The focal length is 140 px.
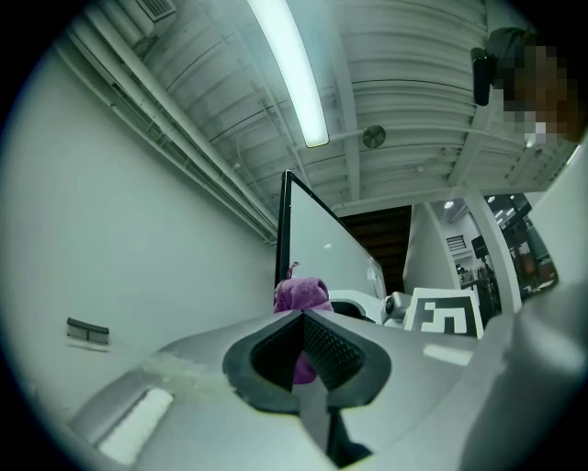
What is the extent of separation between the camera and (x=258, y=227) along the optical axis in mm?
2125

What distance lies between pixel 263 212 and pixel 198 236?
2.716ft

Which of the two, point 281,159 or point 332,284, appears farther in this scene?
point 281,159

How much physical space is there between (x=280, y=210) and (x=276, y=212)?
2076 millimetres

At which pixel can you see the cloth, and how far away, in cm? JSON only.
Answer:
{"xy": [299, 296], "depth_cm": 14.7}

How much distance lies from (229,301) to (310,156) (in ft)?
6.291

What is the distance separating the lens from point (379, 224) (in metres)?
2.244

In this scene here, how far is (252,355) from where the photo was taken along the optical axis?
2.18 inches

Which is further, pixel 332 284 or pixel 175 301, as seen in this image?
pixel 175 301

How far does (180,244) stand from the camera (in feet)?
3.573

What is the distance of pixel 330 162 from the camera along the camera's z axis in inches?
59.20

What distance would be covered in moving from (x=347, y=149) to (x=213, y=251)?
1789 mm

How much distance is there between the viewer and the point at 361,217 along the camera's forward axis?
217.4 centimetres

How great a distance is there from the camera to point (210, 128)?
1.050 metres

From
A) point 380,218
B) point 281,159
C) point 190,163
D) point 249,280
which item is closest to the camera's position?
point 190,163

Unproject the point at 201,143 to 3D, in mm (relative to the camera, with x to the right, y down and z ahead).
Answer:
(-804, -792, 871)

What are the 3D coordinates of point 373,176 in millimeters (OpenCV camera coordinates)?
(989, -850, 1652)

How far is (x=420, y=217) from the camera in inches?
73.68
